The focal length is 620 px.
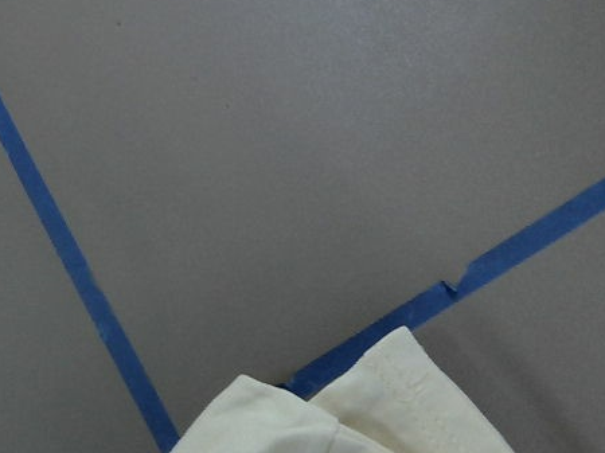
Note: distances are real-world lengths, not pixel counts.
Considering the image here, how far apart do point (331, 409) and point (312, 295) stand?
0.045m

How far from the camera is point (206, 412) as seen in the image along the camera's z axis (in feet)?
0.774

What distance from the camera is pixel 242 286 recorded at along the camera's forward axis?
0.840 feet

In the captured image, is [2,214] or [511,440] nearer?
[511,440]

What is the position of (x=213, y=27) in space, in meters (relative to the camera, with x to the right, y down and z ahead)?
(-0.041, -0.092, 0.282)

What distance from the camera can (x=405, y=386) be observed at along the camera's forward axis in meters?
0.225

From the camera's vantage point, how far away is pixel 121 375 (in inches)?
10.11

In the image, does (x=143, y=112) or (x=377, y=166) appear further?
(x=143, y=112)

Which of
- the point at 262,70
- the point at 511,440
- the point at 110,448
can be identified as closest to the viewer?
the point at 511,440

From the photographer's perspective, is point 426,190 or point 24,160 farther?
point 24,160

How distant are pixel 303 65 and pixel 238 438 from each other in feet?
0.512

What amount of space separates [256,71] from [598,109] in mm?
139

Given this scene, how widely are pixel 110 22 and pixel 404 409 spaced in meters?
0.218

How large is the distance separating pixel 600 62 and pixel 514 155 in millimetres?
50

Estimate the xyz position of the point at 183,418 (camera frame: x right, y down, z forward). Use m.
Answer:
(-0.048, 0.077, 0.249)

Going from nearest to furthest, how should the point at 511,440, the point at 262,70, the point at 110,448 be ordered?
the point at 511,440
the point at 110,448
the point at 262,70

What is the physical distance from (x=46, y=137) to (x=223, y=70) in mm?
91

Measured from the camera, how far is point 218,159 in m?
0.269

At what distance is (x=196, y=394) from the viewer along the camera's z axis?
0.821 feet

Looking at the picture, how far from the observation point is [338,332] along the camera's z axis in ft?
0.808

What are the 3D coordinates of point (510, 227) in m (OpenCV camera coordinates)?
(0.079, 0.000, 0.244)

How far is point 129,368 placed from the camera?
25.7 centimetres

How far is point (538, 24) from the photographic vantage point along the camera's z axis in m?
0.258
